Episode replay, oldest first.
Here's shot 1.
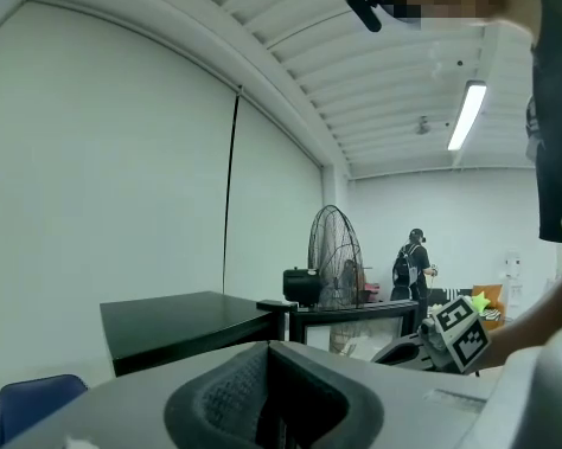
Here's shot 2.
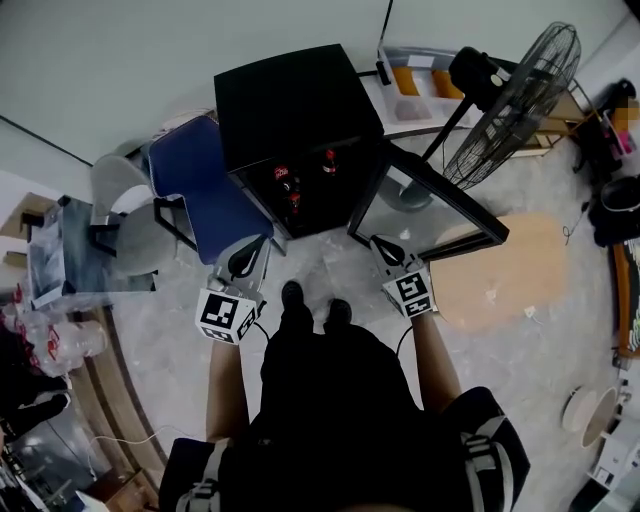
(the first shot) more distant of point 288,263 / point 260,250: point 288,263
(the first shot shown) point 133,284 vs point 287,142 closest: point 133,284
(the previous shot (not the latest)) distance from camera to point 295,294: 0.74 m
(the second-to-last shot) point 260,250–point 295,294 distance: 0.72 m
